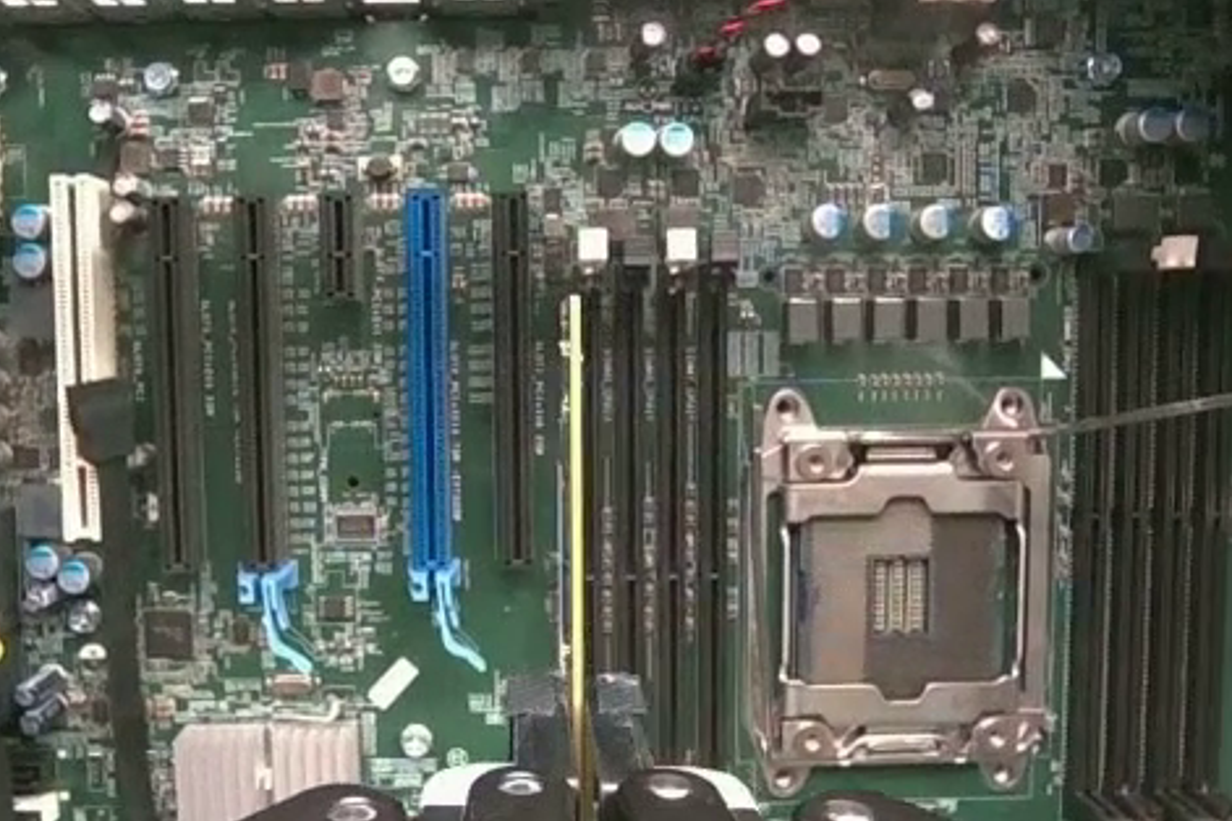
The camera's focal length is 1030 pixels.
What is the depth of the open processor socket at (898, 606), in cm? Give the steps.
Real span ~ 8.5 cm
Edges: (898, 430), (898, 764)
Span in pixels = 764 - 430 = 334 px
Distance from the camera = focal length * real span / span in pixels = 1030 * 8.5 / 334 = 26.2 cm
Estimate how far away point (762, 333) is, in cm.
25.6
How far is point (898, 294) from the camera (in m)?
0.26
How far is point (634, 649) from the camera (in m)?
0.26
